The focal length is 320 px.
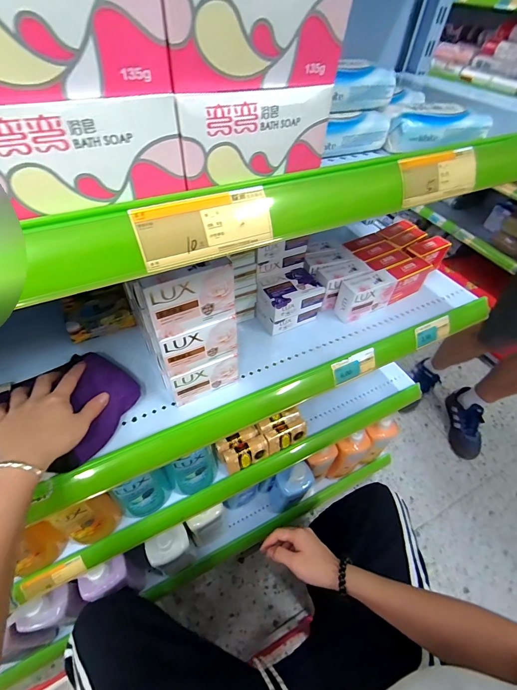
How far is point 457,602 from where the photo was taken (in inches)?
15.29

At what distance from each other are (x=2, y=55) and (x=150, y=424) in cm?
36.3

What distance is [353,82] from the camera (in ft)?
0.851

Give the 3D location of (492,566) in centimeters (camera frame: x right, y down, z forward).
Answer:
(74.2, 70.2, 102.4)

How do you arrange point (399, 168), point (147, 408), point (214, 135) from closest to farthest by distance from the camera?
point (214, 135) < point (399, 168) < point (147, 408)

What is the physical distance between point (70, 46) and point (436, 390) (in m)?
1.618

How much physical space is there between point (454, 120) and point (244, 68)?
0.216 m

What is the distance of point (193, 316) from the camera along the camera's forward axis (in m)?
0.335

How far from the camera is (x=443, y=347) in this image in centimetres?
119.5

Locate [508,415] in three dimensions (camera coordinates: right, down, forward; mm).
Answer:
(1093, 309, 1416)

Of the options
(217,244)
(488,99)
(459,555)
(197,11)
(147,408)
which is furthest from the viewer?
(459,555)

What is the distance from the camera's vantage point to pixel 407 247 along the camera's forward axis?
61.0 cm

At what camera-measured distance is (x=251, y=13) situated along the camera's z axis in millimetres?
158

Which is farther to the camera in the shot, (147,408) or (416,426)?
(416,426)

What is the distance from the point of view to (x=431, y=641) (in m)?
0.378

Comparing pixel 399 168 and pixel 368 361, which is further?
pixel 368 361

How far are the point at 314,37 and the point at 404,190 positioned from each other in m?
0.133

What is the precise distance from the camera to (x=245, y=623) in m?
0.886

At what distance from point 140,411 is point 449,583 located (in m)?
1.103

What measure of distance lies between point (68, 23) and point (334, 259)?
0.476 metres

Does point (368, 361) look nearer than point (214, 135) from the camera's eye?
No

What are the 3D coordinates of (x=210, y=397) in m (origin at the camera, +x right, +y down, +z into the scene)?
(-0.067, 0.073, 0.447)

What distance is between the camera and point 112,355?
49.0 cm
